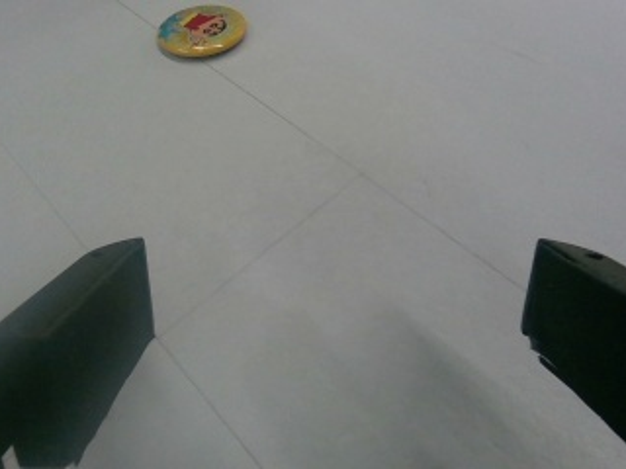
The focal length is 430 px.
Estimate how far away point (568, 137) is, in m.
0.171
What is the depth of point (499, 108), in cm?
18.0
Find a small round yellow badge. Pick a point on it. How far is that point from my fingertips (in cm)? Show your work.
Where the fingertips would meet: at (332, 258), depth ≈ 11.2 cm
Small round yellow badge: at (202, 32), depth ≈ 20.2 cm
Forward = object depth - fingertip depth = 20.2 - 11.2 = 9.0 cm
Right of the fingertips ≈ -5.5 cm
Down from the fingertips ≈ -10.3 cm
Distance = sqrt(forward^2 + right^2 + down^2) = sqrt(9.0^2 + (-5.5)^2 + (-10.3)^2) = 14.7 cm
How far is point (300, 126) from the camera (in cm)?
17.6
